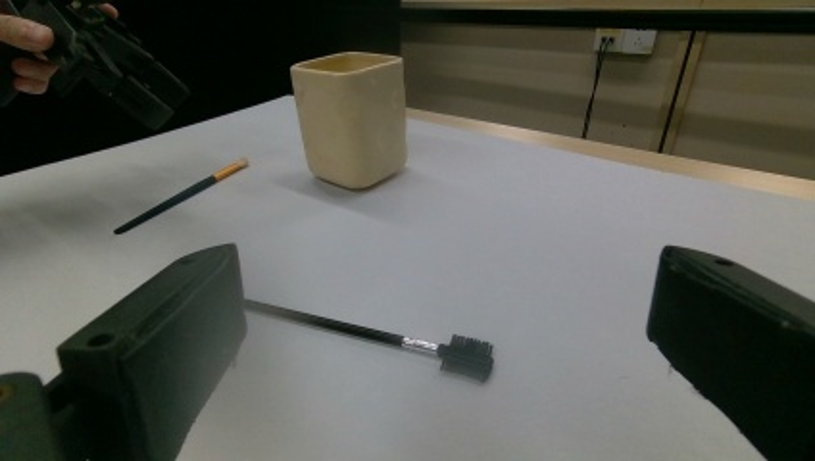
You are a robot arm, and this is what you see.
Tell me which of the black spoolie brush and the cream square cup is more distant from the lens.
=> the cream square cup
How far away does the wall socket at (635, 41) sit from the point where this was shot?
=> 48.4 inches
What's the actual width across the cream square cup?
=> 3.8 inches
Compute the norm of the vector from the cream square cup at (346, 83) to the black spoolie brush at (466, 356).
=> 9.2 inches
